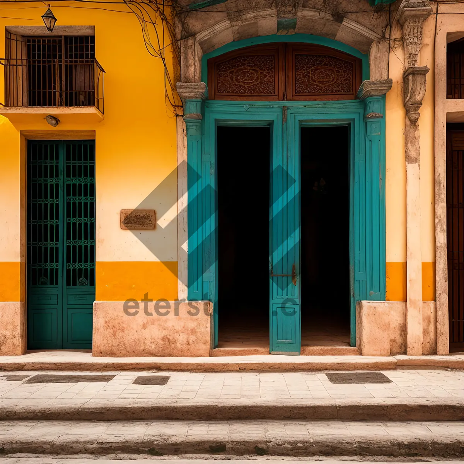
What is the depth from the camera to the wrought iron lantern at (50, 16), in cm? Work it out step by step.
Opposite edges: (48, 4), (51, 32)
Physical span parallel to the image plane ≈ 39.9 cm
Span in pixels = √((51 − 48)² + (32 − 4)²) = 28 px
Focal length ≈ 440 px
Distance = focal length × physical span / span in pixels = 440 × 39.9 / 28 = 627.0 cm
